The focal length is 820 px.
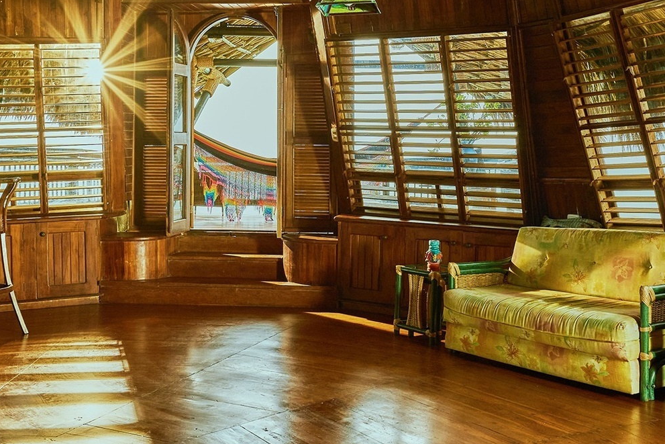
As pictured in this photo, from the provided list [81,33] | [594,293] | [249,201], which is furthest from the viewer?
[249,201]

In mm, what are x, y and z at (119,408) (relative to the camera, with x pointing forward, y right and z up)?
(4531, -1135, -991)

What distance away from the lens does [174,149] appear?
8.62 meters

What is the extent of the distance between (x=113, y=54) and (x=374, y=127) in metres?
2.76

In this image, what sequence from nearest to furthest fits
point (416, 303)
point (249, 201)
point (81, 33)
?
point (416, 303), point (81, 33), point (249, 201)

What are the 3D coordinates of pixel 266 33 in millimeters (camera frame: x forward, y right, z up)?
(11669, -949, 2704)

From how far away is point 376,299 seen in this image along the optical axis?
24.7 feet

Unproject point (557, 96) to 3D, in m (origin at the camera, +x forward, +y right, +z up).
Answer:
(6.21, 1.73, 0.96)

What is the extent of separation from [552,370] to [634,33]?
7.51ft

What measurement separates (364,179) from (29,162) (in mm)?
3184

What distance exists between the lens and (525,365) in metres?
5.20

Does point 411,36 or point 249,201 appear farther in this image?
point 249,201

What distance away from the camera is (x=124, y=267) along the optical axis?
8.15m

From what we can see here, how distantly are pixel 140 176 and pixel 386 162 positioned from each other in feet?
9.18

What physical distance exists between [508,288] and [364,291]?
2.04 meters

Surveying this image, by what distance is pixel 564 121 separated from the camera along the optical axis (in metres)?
6.19

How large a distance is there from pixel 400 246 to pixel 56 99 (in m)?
3.52

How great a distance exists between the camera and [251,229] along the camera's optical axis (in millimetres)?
9254

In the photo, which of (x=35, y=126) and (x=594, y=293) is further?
(x=35, y=126)

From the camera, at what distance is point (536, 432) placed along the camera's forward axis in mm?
4104

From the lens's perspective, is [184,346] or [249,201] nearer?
[184,346]

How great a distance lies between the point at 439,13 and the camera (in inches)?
262

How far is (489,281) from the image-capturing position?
5969 millimetres
